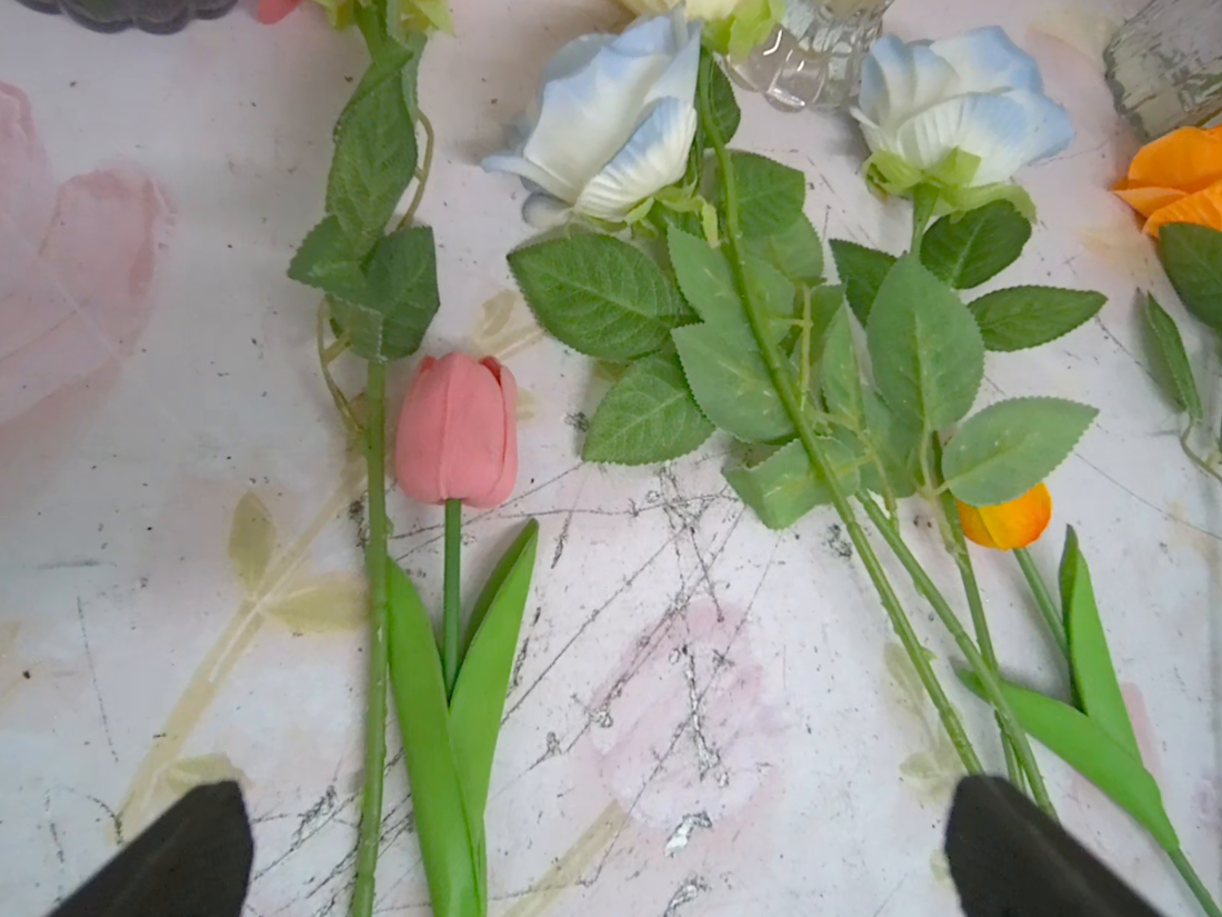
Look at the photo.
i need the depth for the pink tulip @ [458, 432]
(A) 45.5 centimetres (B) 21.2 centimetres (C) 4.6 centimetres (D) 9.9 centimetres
B
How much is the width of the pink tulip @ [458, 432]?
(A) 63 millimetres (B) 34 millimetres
B
